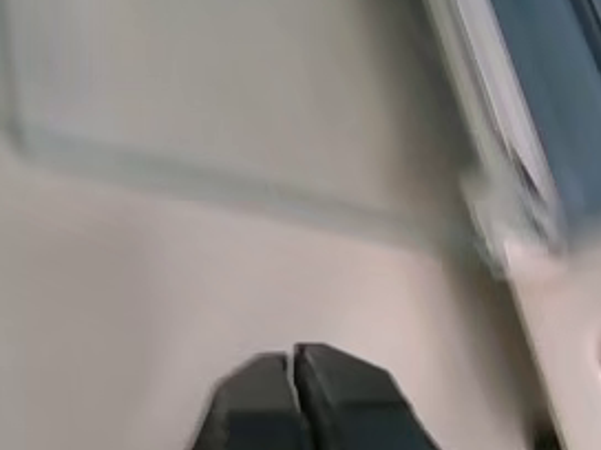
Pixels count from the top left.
**what is distance of the spot at pixel [301, 424] to the camera
Give it in cm. No need to be exact.**
Estimated at 7 cm.

**Depth of the spot at pixel [575, 303] from the viewer? Give it in cm. No need to be exact.**
Around 22 cm.

**Would the spot at pixel [454, 294] be more than 45 cm from the camera in this shot?**
Nope

**How far does the spot at pixel [524, 415] lie from the point of view of this shot? Give it in cm. No need to be exact.**
About 24 cm.

**Would the spot at pixel [480, 151] be more than 10 cm from the camera in this shot?**
Yep

**In three-dimensional space, how far apart are the spot at pixel [480, 151] and the spot at pixel [301, 424]? Give it in cm. No need to be exact.**
Looks like 16 cm.

**Estimate, in the real 3D scene, the distance from the spot at pixel [524, 415] to the spot at pixel [575, 303]. Give it in cm. No need to be exact.**
Looks like 4 cm.

